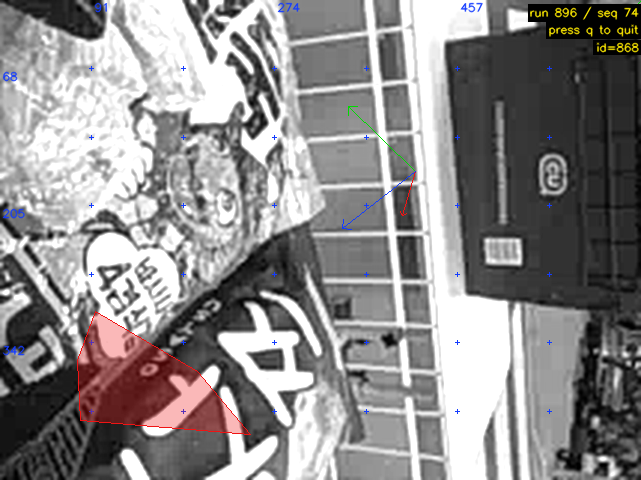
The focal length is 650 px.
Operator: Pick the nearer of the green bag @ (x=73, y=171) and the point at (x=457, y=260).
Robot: The green bag @ (x=73, y=171)
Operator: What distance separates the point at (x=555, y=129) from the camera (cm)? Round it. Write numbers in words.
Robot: One hundred seven centimetres
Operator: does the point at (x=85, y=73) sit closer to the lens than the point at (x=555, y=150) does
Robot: Yes
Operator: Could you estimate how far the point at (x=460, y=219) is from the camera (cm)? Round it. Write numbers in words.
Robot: One hundred twenty-one centimetres
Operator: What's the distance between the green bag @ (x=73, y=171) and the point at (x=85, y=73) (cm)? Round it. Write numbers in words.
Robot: Three centimetres
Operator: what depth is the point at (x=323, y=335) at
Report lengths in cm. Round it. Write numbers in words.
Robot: Thirty-one centimetres
